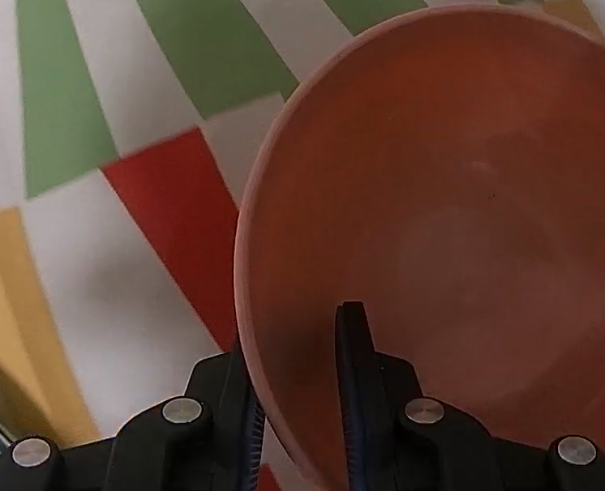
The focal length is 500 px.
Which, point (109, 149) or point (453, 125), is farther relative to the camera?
point (109, 149)

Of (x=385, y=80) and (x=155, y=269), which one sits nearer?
(x=385, y=80)

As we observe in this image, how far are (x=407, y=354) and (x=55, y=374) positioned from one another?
10.6 cm

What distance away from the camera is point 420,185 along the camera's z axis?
0.134 metres

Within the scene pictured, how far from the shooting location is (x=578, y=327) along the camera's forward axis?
0.131 metres

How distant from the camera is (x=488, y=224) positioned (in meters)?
0.139

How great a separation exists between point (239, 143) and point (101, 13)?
0.082m

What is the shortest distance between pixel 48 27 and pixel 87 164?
0.066 meters

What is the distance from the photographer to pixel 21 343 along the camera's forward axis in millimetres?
139

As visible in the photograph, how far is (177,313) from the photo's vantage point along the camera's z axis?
15.1 cm

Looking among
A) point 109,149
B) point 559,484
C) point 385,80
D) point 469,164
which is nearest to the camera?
point 559,484

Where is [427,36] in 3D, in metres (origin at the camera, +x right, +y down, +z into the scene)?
(0.030, -0.049, 0.109)

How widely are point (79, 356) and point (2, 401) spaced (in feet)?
0.104

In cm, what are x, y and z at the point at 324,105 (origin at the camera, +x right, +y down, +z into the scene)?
(0.5, -3.0, 10.4)

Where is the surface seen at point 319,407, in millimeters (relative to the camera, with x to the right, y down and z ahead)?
(4, 36, 107)

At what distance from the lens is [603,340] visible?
0.126 m

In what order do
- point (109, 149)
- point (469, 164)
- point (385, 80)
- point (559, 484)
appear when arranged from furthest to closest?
1. point (109, 149)
2. point (469, 164)
3. point (385, 80)
4. point (559, 484)

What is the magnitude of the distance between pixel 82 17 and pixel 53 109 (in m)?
0.043

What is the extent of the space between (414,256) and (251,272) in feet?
0.190

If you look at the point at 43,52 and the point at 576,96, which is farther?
the point at 43,52

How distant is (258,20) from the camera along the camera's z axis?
17.9 centimetres

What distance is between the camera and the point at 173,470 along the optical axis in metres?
0.069

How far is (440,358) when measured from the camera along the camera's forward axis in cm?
13.4
